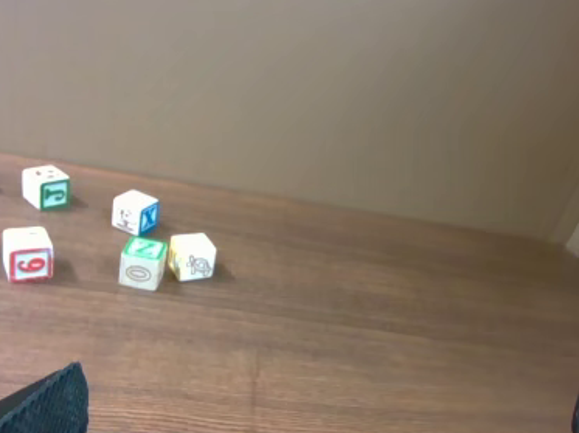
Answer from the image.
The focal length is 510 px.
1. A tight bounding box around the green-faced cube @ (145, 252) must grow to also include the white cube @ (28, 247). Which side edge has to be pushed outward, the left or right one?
left
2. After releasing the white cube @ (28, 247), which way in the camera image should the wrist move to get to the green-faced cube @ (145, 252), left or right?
right
